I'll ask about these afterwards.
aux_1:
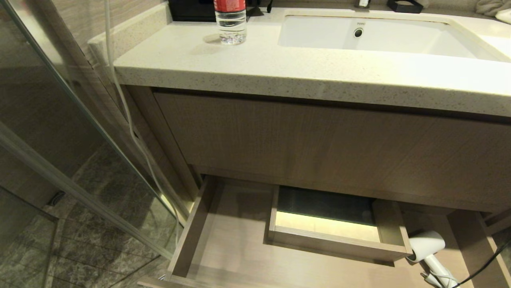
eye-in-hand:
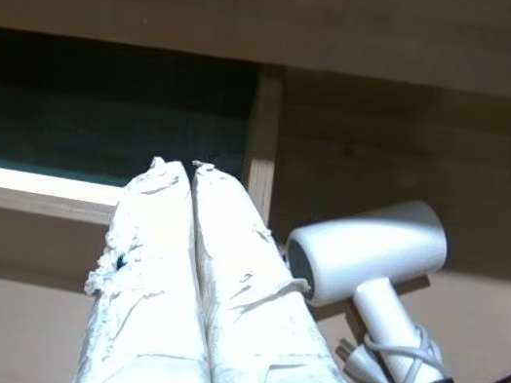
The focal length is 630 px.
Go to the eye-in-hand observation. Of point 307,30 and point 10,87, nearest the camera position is point 307,30.
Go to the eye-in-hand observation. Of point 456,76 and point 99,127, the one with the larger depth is point 99,127.
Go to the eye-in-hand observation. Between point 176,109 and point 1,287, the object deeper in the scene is point 176,109.
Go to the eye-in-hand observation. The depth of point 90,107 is 649 millimeters.
